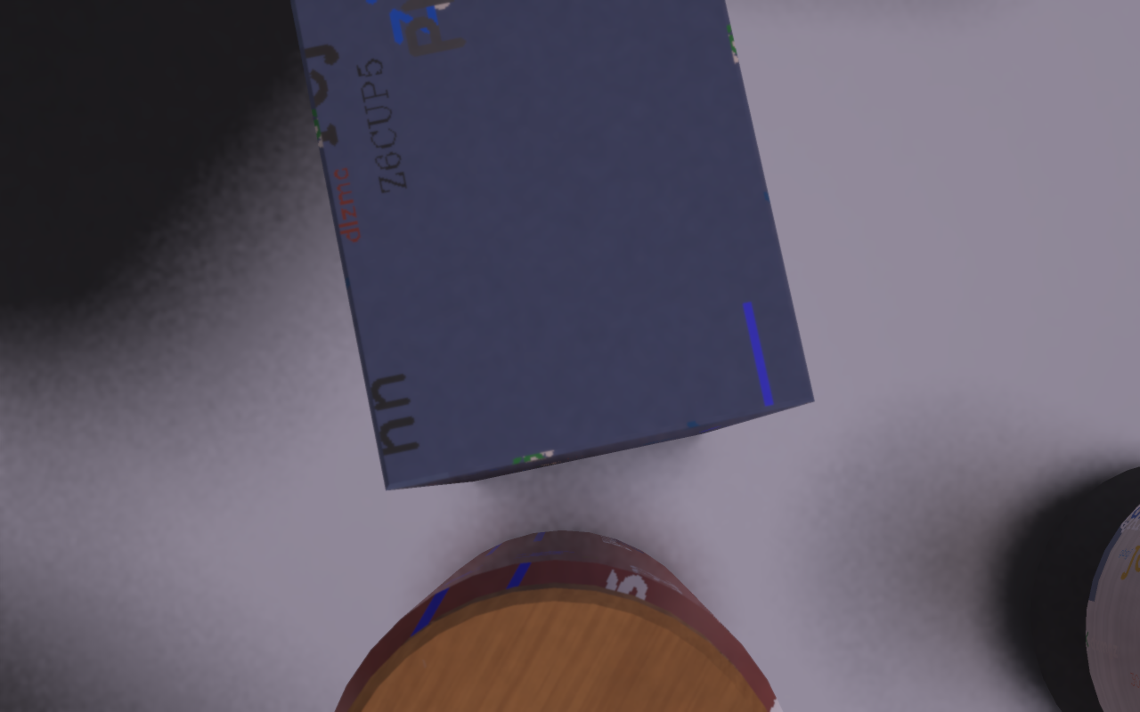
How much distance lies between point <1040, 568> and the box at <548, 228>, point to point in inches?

approx. 8.9 inches

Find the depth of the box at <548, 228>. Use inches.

approx. 8.0 inches

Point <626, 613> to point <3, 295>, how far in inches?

approx. 9.3 inches

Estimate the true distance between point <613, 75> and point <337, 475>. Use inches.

approx. 7.8 inches

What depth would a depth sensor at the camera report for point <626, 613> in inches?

approx. 8.8 inches

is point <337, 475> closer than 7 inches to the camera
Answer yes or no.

no

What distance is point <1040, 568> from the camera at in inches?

approx. 14.5 inches

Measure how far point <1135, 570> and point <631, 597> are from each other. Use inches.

approx. 5.7 inches

